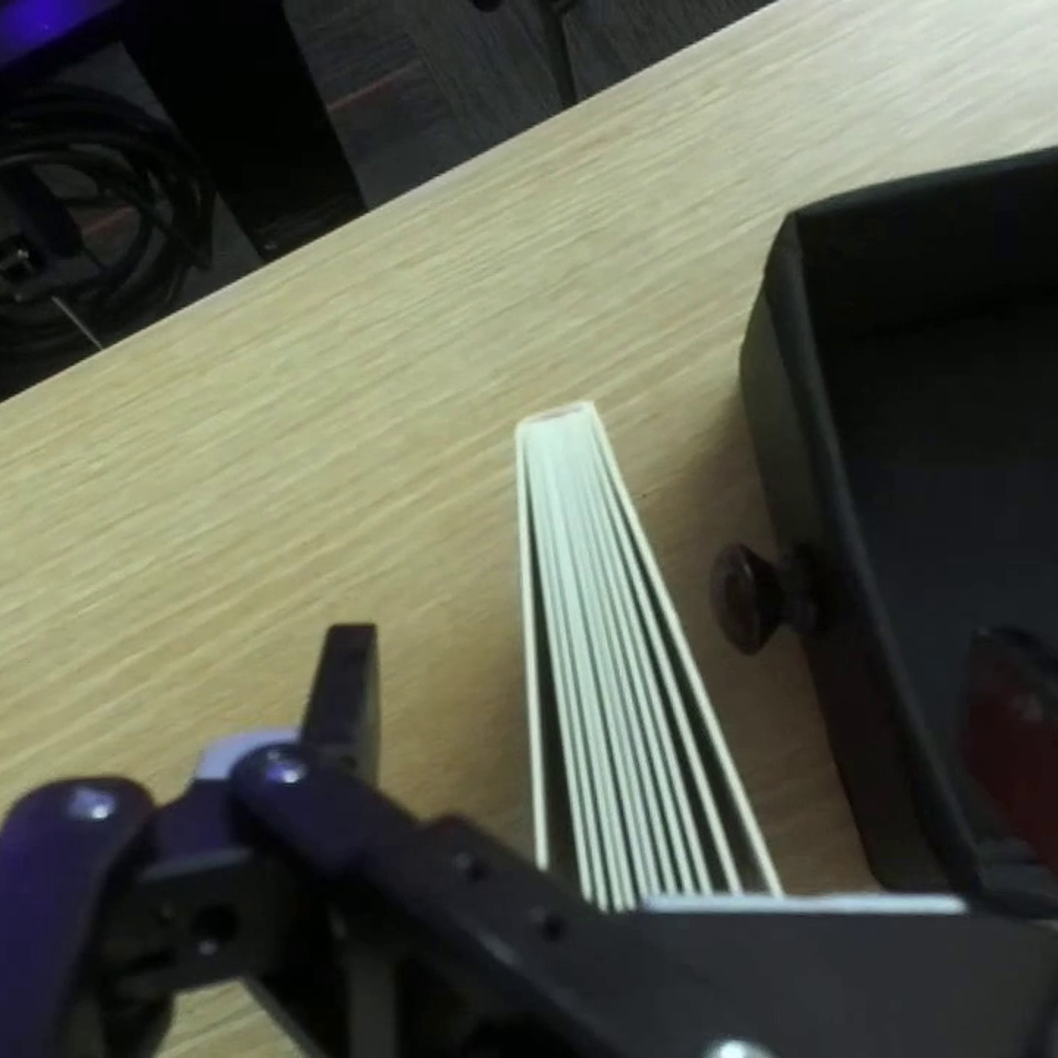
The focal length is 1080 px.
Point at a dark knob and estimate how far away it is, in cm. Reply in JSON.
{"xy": [761, 592], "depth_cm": 21.0}
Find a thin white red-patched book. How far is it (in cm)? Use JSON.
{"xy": [650, 835], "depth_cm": 14.8}
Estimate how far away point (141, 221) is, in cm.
55.3
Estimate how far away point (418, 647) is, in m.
0.258
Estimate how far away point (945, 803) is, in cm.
17.9
